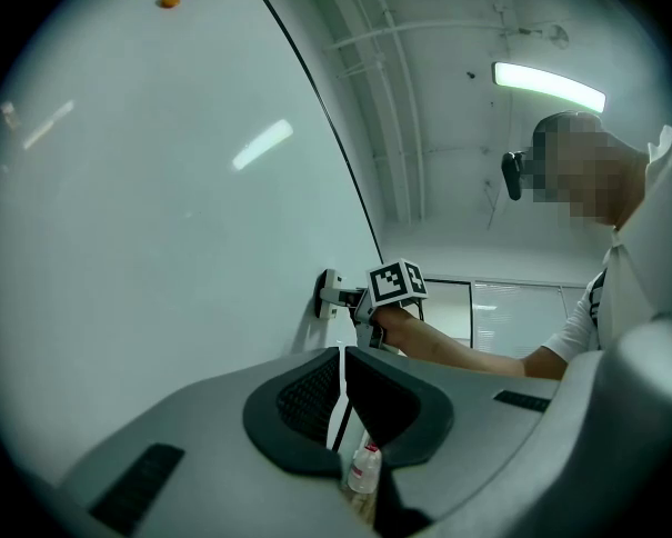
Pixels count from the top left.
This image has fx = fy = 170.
What is the distance between the camera and the eraser at [332, 279]? I need it in mm. No need to be exact. Digits only.
364
hey which is further back, the surface at [468, 229] or the surface at [209, 360]
surface at [468, 229]
Would you say the surface at [321, 335] or the surface at [200, 213] is farther from the camera?
surface at [321, 335]
The surface at [209, 360] and the eraser at [332, 279]: distance? I need it in mm. No need to be exact. Digits only.
266
Which is at a greater distance from the camera, the surface at [473, 328] or the surface at [306, 296]?
surface at [473, 328]
depth of the surface at [442, 309]
I need it in mm. No need to be exact. Digits only.
1761
Estimate, in the real 3D scene, the distance from the surface at [321, 335] to the surface at [306, 296]. I need it in mm. No need to be exact. Digits only.
119
Tell me how far it is between the surface at [468, 229] and the surface at [473, 328]. I need it in mm. No need to be exact. Digits only.
1493
